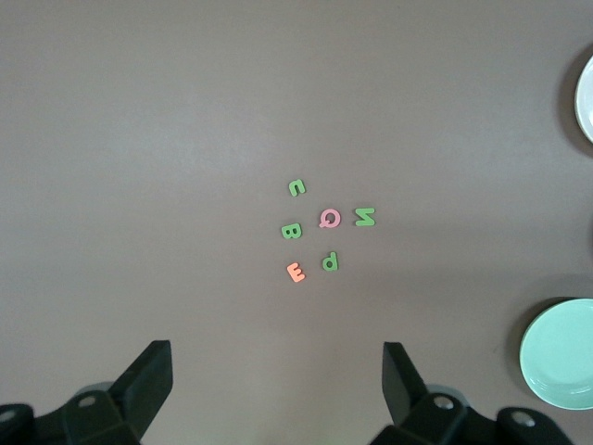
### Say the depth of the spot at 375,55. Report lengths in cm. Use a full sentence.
Along the camera's viewing axis, the spot at 375,55 is 58.2cm out.

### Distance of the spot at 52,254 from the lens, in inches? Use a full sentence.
From the viewpoint of this photo, the spot at 52,254 is 25.7in away.

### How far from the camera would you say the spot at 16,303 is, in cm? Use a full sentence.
The spot at 16,303 is at a depth of 66.9cm.

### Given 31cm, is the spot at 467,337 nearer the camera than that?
no

